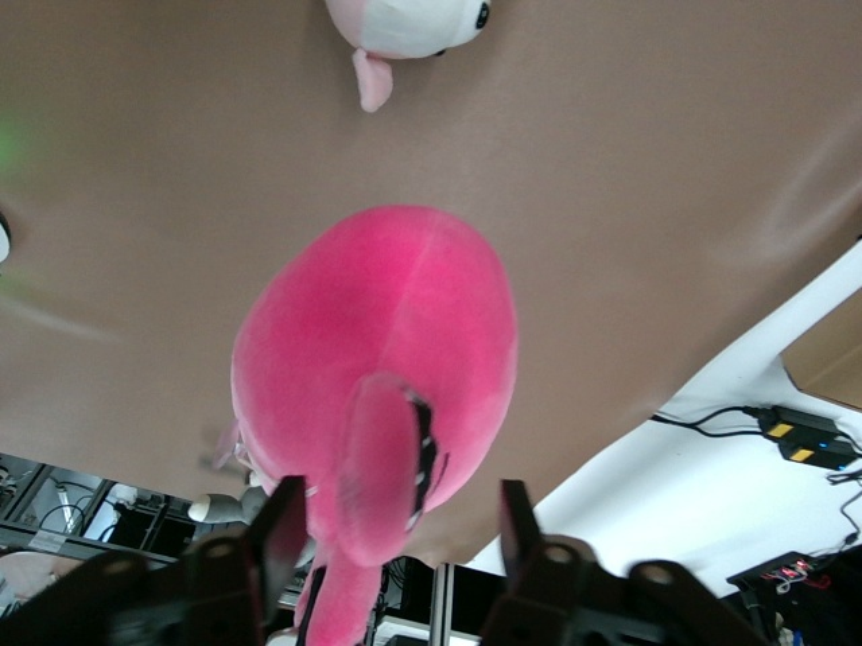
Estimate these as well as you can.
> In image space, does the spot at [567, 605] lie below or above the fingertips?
below
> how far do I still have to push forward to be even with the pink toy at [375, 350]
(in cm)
3.2
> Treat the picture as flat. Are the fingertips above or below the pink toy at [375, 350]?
below
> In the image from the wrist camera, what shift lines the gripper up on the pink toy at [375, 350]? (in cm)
left by 1.2, up by 5.2
